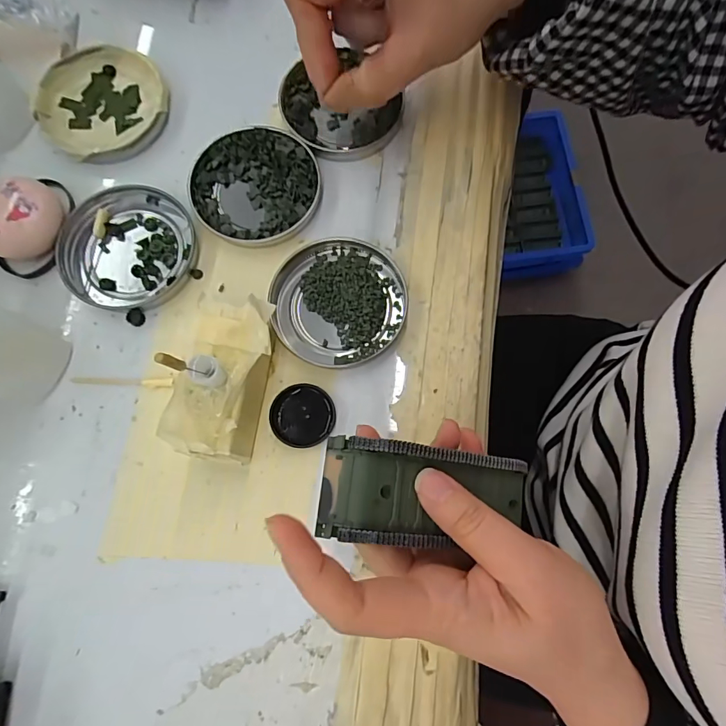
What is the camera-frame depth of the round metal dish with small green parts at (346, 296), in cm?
26.6
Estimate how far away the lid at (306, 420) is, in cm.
25.4
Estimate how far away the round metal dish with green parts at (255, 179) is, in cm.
27.9
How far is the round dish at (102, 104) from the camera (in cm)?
28.7
